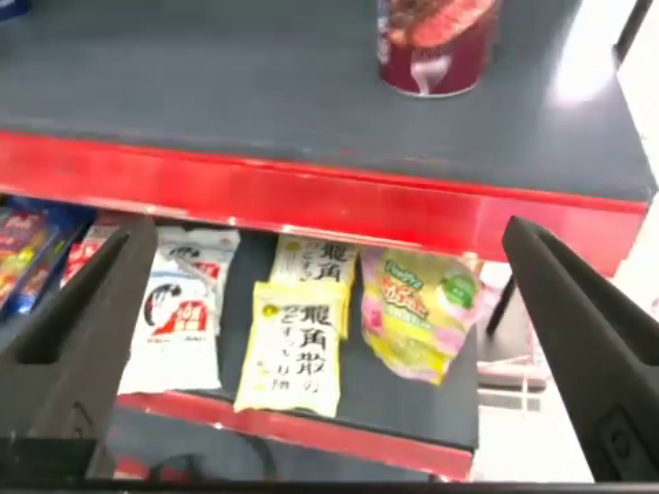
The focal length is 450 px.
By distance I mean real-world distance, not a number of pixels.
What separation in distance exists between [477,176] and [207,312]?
543 millimetres

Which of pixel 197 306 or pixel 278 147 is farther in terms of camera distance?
pixel 197 306

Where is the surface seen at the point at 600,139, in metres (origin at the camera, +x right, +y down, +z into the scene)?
(0.167, -0.067, 0.290)

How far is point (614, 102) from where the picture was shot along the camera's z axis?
0.316 meters

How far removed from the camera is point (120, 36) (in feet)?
1.218

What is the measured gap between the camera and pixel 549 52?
0.354m

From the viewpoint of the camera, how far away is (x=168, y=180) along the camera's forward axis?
10.99 inches

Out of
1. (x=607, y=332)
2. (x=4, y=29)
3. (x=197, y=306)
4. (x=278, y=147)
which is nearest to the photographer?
(x=607, y=332)

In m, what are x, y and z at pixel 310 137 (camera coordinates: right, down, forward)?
(-0.012, -0.068, 0.279)

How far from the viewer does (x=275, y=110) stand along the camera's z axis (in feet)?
0.979

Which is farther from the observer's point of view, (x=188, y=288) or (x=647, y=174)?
(x=188, y=288)

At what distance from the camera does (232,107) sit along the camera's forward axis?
300mm

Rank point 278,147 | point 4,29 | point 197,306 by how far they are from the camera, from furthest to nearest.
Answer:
point 197,306, point 4,29, point 278,147

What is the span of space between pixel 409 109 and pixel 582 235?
0.435ft

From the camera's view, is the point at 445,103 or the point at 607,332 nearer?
the point at 607,332

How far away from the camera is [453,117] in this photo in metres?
0.300

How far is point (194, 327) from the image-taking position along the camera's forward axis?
695 mm

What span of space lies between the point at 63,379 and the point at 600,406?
96 millimetres

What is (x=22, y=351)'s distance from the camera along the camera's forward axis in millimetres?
75

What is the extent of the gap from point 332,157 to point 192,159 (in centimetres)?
8.6

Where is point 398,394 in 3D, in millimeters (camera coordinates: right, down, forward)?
(108, 235, 726)

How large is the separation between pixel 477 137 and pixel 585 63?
5.21 inches
